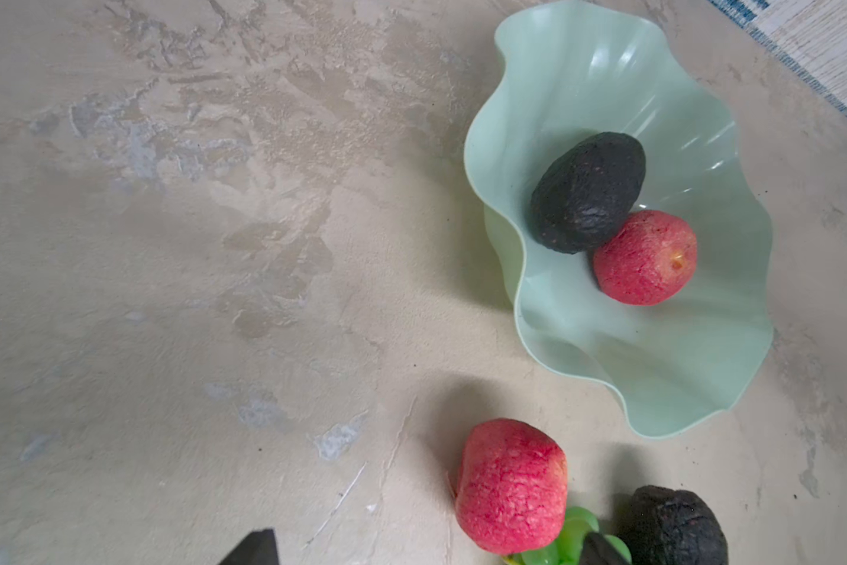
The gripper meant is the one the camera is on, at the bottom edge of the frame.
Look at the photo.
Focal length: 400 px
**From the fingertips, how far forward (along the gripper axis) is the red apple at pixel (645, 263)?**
16.7 centimeters

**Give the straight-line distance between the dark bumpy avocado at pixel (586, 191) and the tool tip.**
19.8 centimeters

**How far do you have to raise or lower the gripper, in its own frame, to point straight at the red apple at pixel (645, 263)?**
up: 1.4 centimeters

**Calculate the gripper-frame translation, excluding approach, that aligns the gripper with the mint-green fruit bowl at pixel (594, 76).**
right: 10.9 centimeters, up: 10.9 centimeters

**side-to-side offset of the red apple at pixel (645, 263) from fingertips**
right: 13.5 centimeters

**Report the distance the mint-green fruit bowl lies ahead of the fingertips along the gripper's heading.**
22.6 centimeters

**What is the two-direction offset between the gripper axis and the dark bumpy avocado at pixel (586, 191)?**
right: 9.2 centimeters, up: 5.3 centimeters

